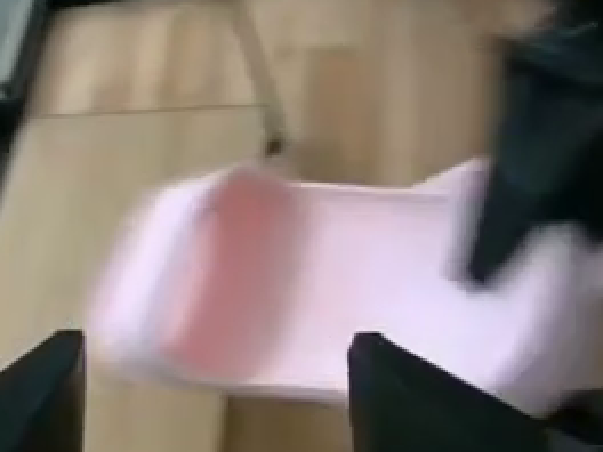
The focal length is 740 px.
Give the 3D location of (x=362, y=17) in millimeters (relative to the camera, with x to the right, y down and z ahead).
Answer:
(45, -166, 611)

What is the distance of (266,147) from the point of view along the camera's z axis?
0.566 metres

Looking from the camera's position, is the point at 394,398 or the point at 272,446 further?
the point at 272,446

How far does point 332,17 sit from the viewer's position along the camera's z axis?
61.8 centimetres

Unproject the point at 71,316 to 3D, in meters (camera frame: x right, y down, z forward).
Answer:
(-0.152, 0.060, 0.473)

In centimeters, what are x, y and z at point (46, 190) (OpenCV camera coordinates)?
(-19.0, -2.7, 53.1)

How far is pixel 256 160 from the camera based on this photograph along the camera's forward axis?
1.674 ft

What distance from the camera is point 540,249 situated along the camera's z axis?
23.2 centimetres

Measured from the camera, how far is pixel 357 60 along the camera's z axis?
59.1 cm

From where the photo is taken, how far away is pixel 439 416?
3.21 inches

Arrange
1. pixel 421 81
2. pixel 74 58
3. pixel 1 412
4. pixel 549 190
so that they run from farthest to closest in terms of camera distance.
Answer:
pixel 74 58, pixel 421 81, pixel 549 190, pixel 1 412

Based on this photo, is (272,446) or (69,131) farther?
(69,131)

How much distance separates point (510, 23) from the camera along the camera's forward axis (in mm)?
580

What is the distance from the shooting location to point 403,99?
565 mm

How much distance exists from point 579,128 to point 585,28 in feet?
0.094

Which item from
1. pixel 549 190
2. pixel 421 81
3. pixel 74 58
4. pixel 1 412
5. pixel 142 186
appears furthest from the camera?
pixel 74 58

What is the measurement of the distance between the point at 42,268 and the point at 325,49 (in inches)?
11.06

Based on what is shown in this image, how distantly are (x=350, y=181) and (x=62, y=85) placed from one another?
280mm

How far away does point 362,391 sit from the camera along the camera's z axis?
3.92 inches

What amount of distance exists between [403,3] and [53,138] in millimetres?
295

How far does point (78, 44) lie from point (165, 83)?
111mm

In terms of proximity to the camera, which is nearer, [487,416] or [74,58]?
[487,416]

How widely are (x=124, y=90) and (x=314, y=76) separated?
16.2cm
